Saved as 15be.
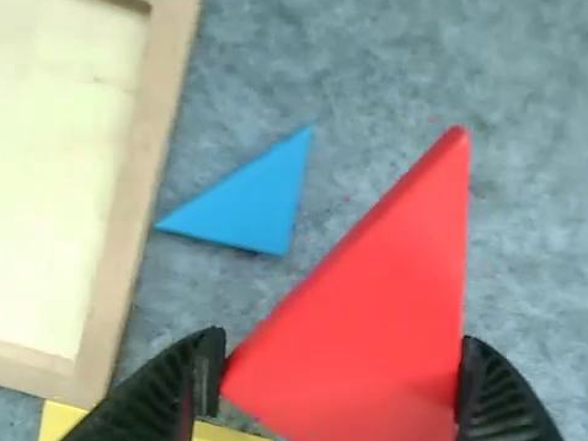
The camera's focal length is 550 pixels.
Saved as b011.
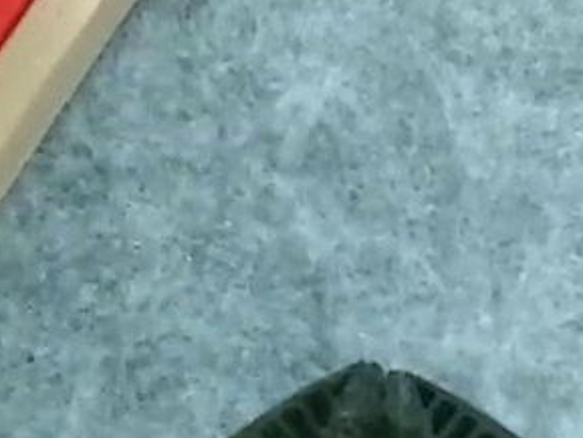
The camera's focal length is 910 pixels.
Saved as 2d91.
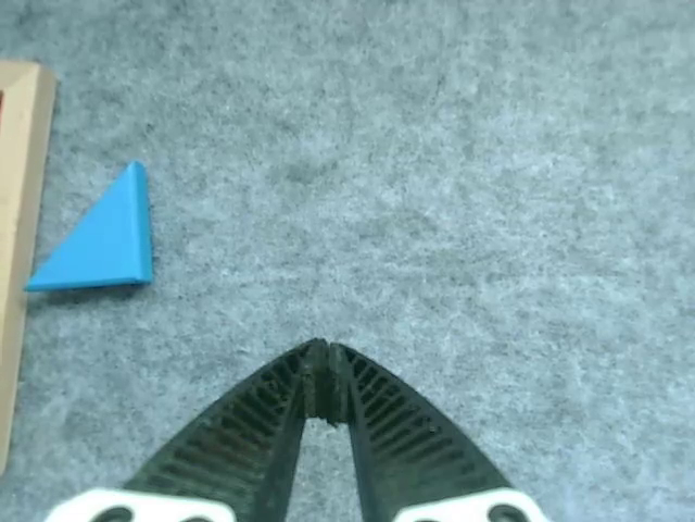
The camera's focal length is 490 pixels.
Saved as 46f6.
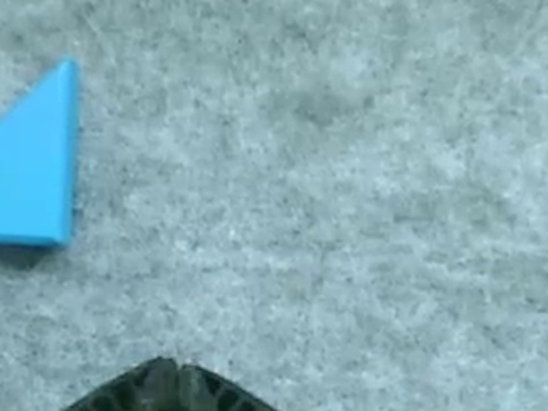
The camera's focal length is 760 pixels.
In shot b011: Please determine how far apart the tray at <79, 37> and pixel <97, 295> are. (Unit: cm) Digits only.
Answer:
4.1
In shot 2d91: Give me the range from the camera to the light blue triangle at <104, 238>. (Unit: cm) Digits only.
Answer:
13.8
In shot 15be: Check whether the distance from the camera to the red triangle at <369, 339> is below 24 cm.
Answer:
Yes
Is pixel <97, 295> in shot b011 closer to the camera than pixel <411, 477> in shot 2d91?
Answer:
No
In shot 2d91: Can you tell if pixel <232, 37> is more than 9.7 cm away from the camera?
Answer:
Yes
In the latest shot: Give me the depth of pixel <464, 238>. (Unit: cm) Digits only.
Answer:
14.8
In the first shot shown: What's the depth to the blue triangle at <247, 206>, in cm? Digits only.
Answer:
14.1
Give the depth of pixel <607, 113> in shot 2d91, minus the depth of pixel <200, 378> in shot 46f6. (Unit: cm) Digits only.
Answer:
2.9
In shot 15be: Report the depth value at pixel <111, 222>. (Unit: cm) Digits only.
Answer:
14.1
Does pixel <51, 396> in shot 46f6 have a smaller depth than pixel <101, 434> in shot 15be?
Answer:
No
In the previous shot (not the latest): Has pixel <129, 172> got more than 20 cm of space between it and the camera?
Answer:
No
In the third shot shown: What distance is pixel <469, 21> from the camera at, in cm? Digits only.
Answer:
15.2
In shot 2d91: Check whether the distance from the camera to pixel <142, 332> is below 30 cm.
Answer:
Yes
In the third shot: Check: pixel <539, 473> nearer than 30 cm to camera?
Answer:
Yes
